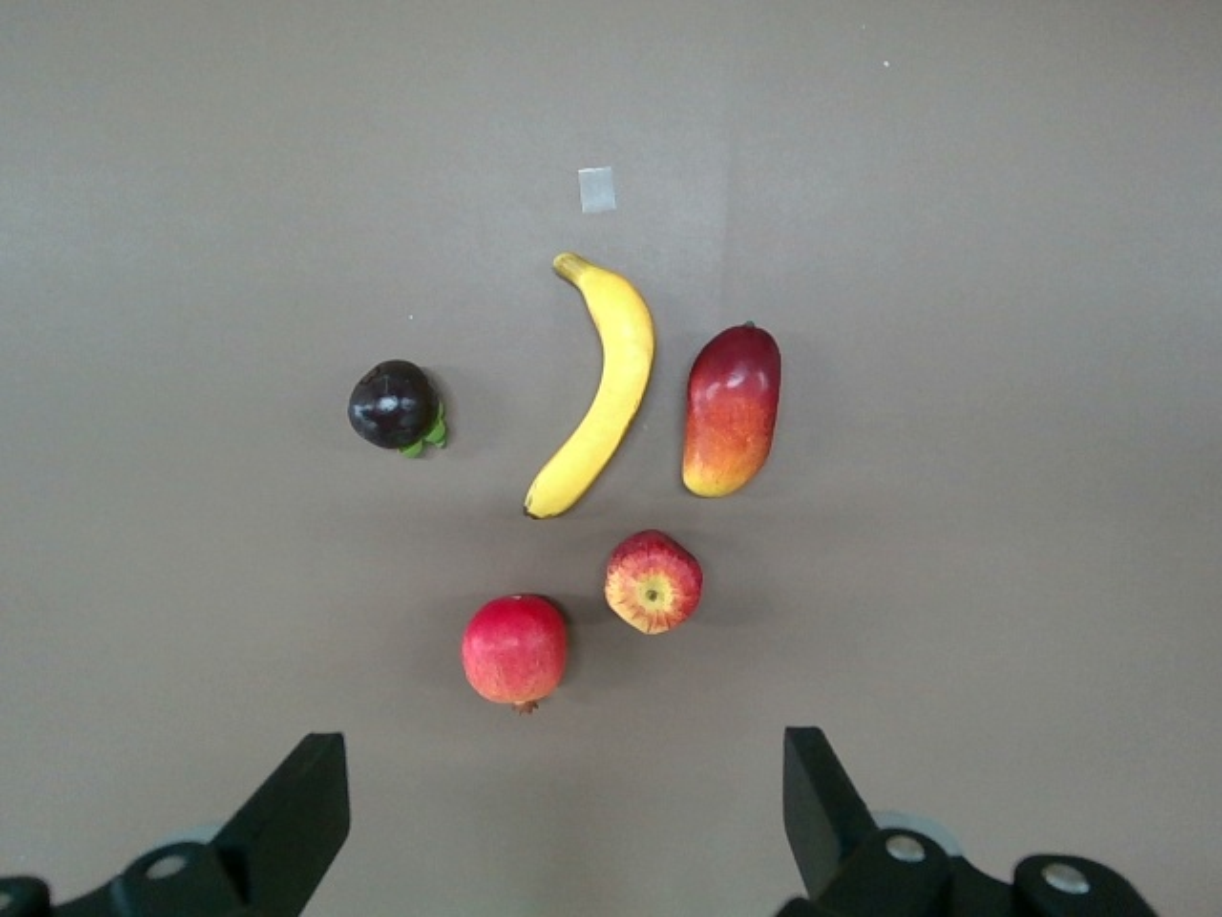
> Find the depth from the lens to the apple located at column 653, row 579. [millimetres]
511 millimetres.
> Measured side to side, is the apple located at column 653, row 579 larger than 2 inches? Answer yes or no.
Yes.
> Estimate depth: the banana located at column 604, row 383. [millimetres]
514 millimetres.
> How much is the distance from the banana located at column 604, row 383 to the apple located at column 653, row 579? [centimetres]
14.0 centimetres.
